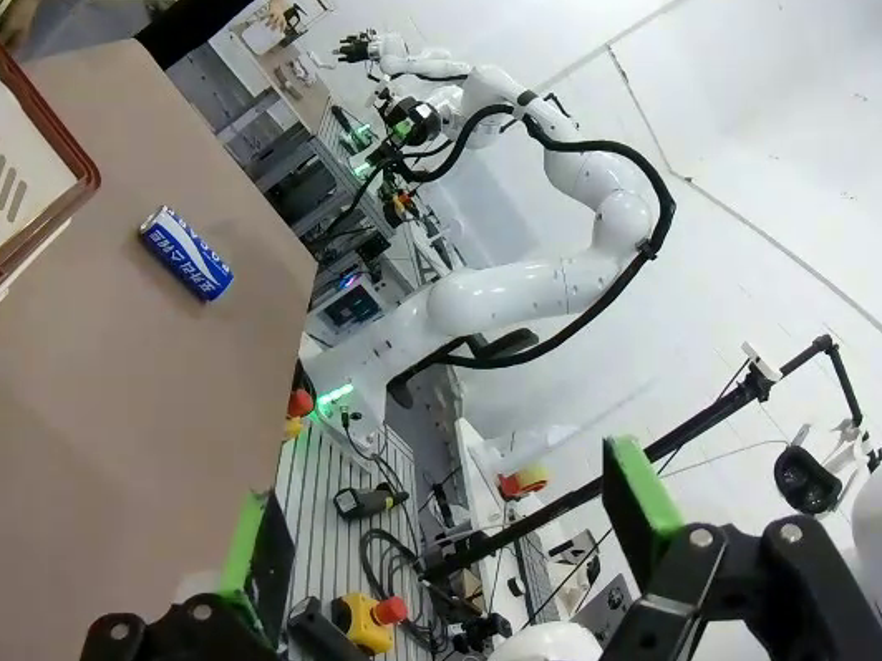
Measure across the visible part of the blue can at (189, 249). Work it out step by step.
Actual size ≈ 5.8 cm
Opposite edges: (171, 268), (201, 239)
Size in pixels = √((201 − 171)² + (268 − 239)²) = 42 px
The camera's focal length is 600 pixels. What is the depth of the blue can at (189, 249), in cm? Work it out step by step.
Distance from the camera = focal length × actual size / size in pixels = 600 × 5.8 / 42 = 82.9 cm
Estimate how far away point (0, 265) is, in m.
0.25
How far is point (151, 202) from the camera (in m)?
0.85
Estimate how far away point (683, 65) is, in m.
2.99
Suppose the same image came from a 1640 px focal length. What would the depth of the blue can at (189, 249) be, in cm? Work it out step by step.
Distance from the camera = focal length × actual size / size in pixels = 1640 × 5.8 / 42 = 226.5 cm
